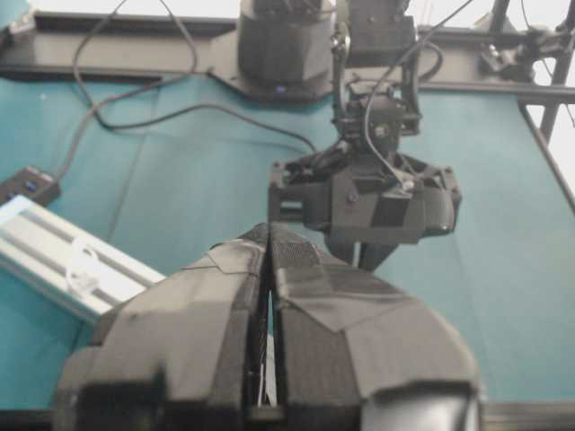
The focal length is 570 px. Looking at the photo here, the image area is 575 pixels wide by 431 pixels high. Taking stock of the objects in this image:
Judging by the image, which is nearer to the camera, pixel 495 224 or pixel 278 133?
pixel 495 224

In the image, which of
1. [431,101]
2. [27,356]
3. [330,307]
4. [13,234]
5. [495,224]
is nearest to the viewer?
[330,307]

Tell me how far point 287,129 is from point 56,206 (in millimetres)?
274

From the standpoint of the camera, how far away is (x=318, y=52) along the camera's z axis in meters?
0.72

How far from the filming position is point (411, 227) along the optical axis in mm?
380

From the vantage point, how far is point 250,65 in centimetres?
73.8

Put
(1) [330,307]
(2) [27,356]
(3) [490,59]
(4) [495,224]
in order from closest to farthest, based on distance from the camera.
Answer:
(1) [330,307]
(2) [27,356]
(4) [495,224]
(3) [490,59]

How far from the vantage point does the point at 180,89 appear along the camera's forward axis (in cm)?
74.4

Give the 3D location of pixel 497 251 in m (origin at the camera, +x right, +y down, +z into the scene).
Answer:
(0.210, 0.039, 0.546)

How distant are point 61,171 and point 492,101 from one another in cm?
53.9

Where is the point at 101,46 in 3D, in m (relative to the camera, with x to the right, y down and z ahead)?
(-0.252, -0.237, 0.819)

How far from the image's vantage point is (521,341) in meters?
0.47

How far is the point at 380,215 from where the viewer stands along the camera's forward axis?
0.38 meters

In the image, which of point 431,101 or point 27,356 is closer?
point 27,356

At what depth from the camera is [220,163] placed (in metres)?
0.63

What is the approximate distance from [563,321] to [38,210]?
477 mm

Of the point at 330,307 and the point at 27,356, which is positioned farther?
the point at 27,356

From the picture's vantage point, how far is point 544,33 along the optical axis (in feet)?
2.60

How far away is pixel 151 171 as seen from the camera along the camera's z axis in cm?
61.9

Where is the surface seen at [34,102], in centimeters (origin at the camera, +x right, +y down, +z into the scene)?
(-30.2, -13.5, 71.1)

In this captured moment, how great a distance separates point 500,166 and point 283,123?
25.5 centimetres

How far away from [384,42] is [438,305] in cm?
23.3

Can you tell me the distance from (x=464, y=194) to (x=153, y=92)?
0.40m
